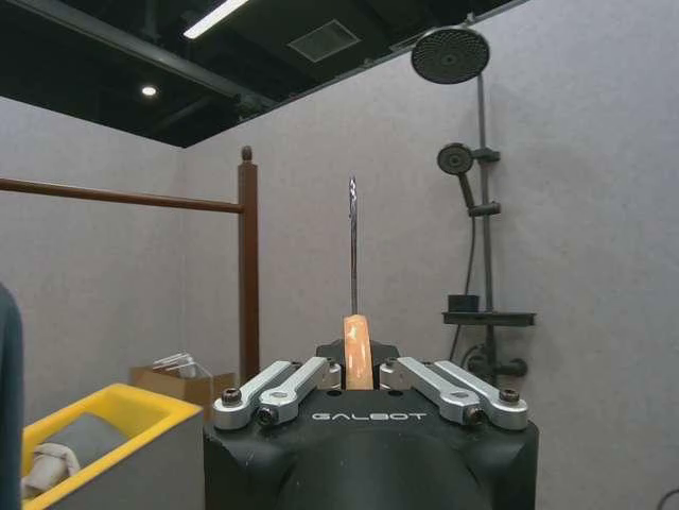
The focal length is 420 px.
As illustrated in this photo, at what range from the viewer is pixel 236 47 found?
464.3 centimetres

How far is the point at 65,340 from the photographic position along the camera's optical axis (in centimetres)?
214.9

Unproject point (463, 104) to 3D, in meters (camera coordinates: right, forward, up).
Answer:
(0.478, 1.537, 0.567)

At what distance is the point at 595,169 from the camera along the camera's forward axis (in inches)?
49.22

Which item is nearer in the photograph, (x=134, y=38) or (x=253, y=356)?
(x=253, y=356)

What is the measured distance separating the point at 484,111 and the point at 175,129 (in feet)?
18.493

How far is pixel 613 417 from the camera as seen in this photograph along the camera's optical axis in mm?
1183

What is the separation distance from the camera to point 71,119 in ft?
7.389

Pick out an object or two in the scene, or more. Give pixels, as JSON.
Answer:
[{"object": "light wooden hanger", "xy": [358, 352]}, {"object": "metal hook", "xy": [353, 244]}]

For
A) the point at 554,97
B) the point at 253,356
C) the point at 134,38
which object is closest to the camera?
the point at 253,356

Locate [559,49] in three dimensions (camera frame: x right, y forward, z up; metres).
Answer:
(0.731, 1.336, 0.675)

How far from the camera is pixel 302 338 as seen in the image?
1981 millimetres

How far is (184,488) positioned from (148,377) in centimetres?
88.3

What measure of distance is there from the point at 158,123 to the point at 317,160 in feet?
15.822

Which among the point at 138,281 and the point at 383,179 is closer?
the point at 383,179

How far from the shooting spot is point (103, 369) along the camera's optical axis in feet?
7.476

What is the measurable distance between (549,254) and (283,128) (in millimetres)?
1433

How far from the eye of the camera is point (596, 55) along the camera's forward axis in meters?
1.266
